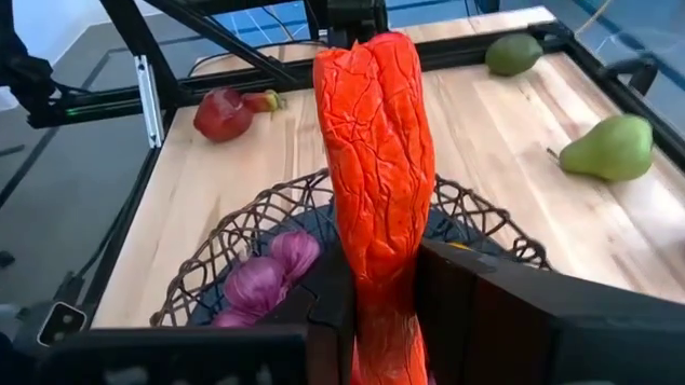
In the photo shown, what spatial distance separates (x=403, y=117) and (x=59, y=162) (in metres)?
2.464

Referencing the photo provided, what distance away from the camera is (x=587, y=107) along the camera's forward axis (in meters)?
0.512

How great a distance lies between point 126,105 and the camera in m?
0.648

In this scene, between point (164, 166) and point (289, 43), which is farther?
point (289, 43)

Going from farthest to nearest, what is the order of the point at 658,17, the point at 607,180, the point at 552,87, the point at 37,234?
1. the point at 658,17
2. the point at 37,234
3. the point at 552,87
4. the point at 607,180

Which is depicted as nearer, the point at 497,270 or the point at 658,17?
the point at 497,270

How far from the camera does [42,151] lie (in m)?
2.038

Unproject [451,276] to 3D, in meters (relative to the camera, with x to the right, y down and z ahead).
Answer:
(0.022, 0.017, 0.071)

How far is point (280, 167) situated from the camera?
1.681 feet

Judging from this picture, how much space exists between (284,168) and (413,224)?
0.439 metres

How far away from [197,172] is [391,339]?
0.498m

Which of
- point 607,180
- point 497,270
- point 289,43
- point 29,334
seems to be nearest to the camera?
point 497,270

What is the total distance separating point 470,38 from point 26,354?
2.539ft

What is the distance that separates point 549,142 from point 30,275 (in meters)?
1.954

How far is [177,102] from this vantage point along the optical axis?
2.105 feet

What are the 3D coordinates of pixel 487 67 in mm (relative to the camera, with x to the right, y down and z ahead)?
(255, -219, 605)

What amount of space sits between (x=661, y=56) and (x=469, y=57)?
6.806 feet

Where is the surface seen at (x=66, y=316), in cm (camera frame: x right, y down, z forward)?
(-28.9, 13.0, 36.6)

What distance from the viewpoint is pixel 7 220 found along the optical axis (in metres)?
1.713

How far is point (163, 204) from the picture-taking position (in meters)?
0.493

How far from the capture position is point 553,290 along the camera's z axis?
1.93 inches

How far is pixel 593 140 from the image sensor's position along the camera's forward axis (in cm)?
40.8

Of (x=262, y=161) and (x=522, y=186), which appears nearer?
(x=522, y=186)
